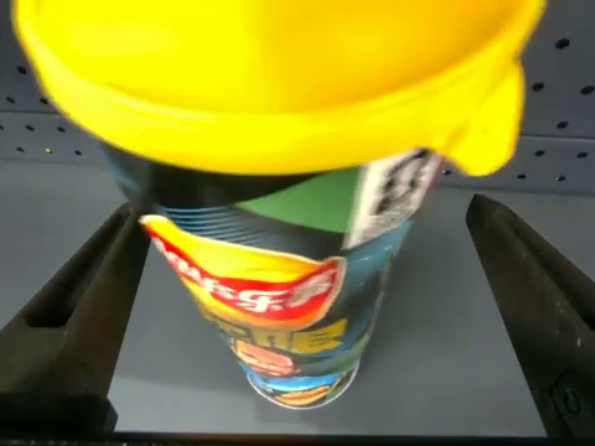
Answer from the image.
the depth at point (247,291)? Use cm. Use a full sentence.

Point (247,291) has a depth from the camera of 8.1 centimeters.

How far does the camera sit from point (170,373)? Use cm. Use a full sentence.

The range from the camera to point (170,373) is 23.3 centimeters.

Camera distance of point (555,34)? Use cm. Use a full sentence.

In this image, the depth of point (555,34) is roughly 20.8 centimeters.

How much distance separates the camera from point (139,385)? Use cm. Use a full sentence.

Point (139,385) lies at roughly 22.9 centimeters from the camera.

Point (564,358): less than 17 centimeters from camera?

Yes

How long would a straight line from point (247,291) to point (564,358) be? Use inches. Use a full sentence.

Point (247,291) and point (564,358) are 2.5 inches apart.

